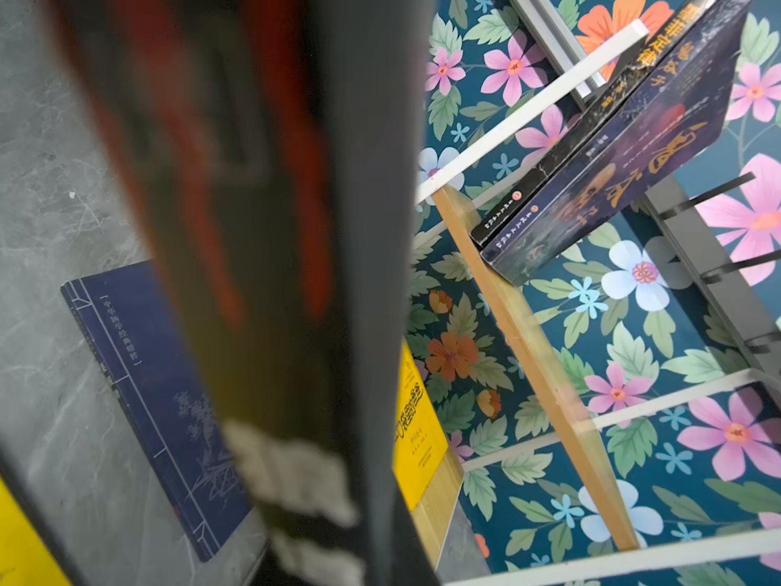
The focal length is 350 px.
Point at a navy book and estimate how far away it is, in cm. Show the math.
Position in the image: (117, 302)
Endpoints: (105, 272), (236, 528)
Apparent size = sqrt((236 - 105)^2 + (528 - 272)^2) = 288 px
Actual size: about 18.3 cm
Depth = focal length * actual size / apparent size = 350 * 18.3 / 288 = 22.2 cm
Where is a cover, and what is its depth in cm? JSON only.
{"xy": [666, 124], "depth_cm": 27.4}
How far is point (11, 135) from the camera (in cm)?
24.2
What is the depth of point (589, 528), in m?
0.474
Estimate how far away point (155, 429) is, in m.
0.221
